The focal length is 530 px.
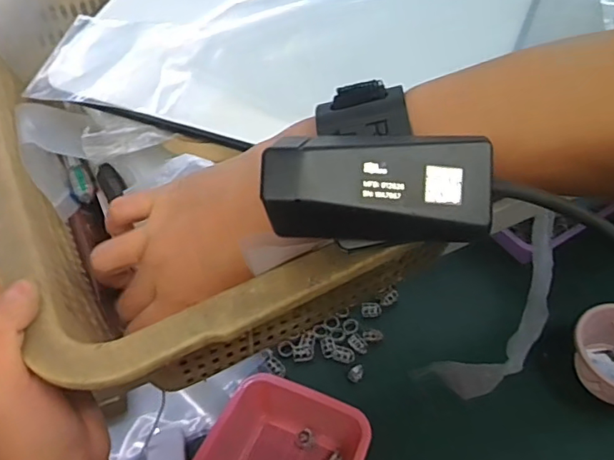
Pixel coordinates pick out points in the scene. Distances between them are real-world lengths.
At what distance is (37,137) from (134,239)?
0.158 metres

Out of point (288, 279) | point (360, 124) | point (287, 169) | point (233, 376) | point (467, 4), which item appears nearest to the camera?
point (287, 169)

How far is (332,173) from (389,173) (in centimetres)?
1.7

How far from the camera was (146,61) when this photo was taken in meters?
0.351

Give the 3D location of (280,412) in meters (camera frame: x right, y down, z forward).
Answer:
(-0.037, 0.261, 0.754)

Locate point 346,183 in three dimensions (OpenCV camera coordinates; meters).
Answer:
(0.012, -0.014, 0.154)

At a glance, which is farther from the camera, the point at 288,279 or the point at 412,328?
the point at 412,328

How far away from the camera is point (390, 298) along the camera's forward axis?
0.874 metres

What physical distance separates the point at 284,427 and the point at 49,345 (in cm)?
59.2

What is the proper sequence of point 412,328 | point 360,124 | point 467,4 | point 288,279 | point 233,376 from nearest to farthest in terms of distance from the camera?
point 360,124 < point 288,279 < point 467,4 < point 233,376 < point 412,328

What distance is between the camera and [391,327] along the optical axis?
0.873m

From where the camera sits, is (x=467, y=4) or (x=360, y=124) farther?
(x=467, y=4)

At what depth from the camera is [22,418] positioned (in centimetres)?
20.0

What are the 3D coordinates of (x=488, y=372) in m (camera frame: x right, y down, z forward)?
(0.151, 0.118, 0.427)

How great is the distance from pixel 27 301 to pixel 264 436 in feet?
1.942

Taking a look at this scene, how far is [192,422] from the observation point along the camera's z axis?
0.756 metres

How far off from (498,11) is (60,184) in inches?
11.65

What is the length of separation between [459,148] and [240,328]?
0.356ft

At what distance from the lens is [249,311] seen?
0.211 metres

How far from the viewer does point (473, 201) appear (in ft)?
0.505

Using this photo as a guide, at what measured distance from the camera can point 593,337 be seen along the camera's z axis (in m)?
0.802

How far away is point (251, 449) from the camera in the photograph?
728 mm

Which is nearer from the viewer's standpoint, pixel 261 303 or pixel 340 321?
pixel 261 303
